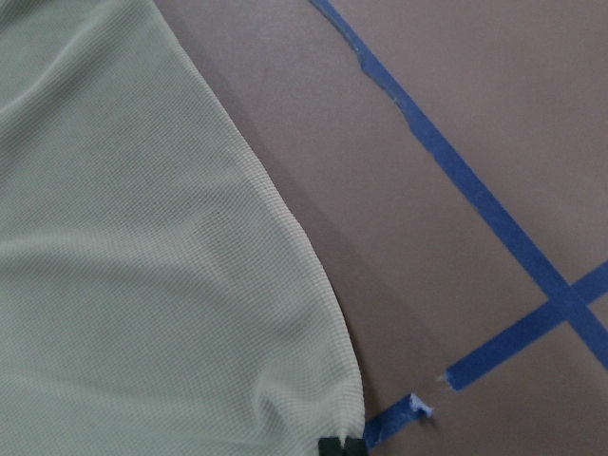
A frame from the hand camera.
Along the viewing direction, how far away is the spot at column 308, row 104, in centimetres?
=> Approximately 22.3 centimetres.
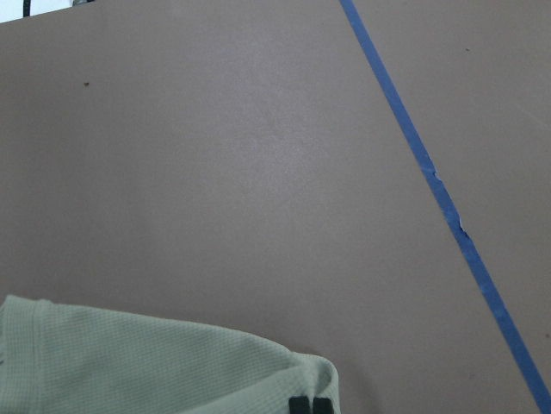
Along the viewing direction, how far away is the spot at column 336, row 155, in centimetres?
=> Approximately 28.1 centimetres.
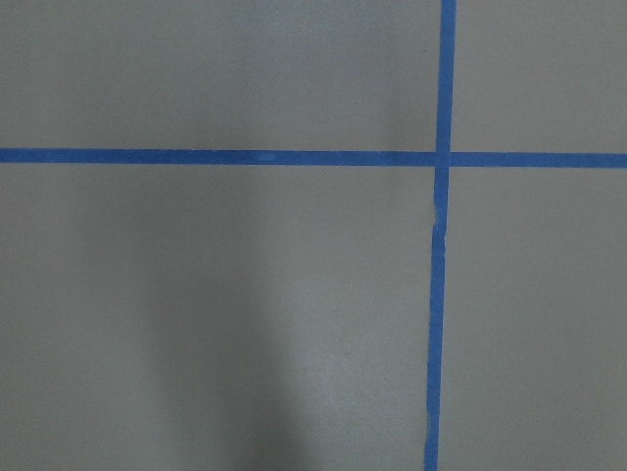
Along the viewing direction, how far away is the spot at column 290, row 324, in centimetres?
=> Approximately 32.4 centimetres.
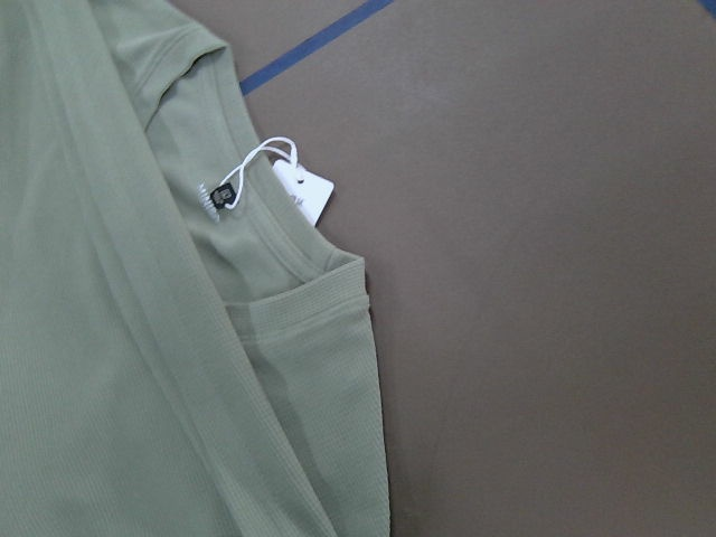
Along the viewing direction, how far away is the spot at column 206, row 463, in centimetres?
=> Approximately 26.6 centimetres.
